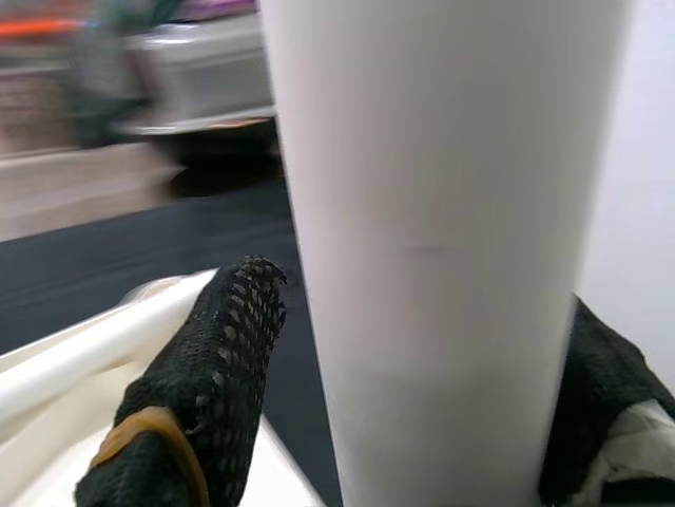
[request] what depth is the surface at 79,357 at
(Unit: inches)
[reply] 10.6 inches
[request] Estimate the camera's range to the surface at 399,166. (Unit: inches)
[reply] 1.8 inches
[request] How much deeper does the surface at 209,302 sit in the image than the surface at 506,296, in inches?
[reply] 0.9 inches
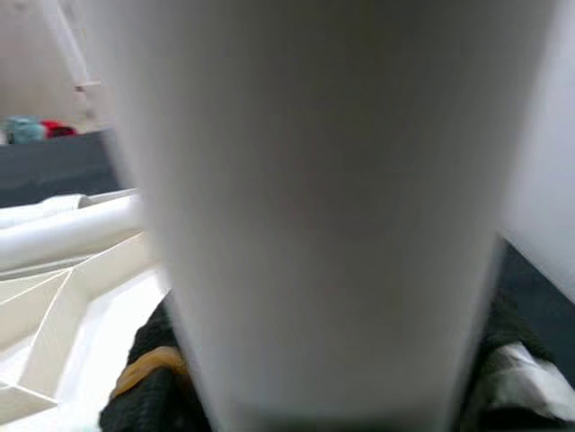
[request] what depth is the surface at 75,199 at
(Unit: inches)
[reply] 14.0 inches
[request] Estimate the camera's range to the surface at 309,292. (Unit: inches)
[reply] 2.0 inches
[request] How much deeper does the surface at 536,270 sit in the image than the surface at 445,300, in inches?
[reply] 9.5 inches
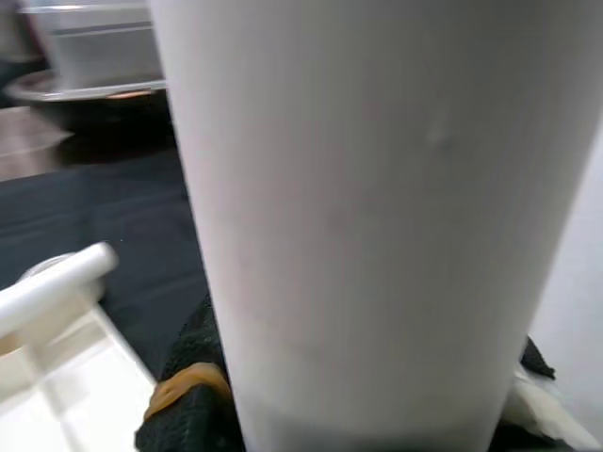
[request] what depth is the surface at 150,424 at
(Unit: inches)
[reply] 2.4 inches
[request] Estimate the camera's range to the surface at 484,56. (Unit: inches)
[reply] 1.5 inches
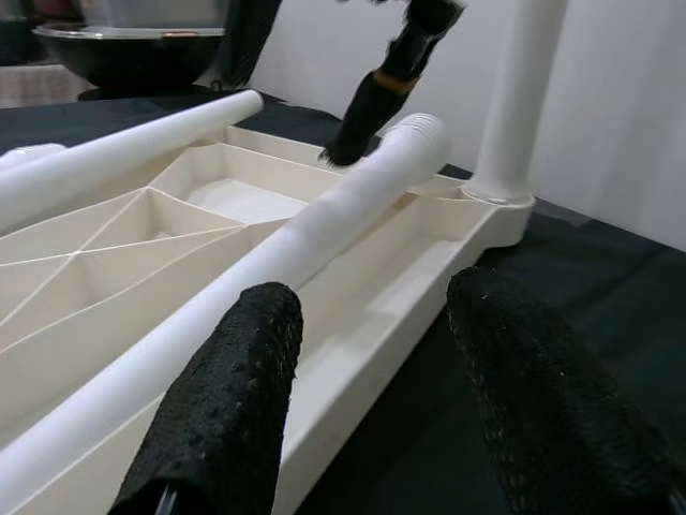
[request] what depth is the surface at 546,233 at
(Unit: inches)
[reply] 16.0 inches
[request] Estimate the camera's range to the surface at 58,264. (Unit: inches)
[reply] 9.5 inches
